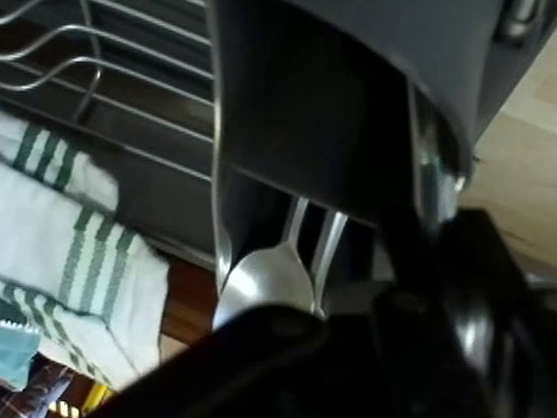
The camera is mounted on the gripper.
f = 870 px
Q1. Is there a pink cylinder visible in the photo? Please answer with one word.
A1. No

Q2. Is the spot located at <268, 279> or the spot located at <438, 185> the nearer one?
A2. spot located at <438, 185>

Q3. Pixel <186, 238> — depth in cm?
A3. 43.5

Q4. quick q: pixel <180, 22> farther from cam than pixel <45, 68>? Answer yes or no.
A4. No

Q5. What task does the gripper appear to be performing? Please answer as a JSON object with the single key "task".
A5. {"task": "handling utensils at a dish rack's cutlery holder"}

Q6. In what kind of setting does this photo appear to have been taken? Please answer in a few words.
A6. A kitchen counter area

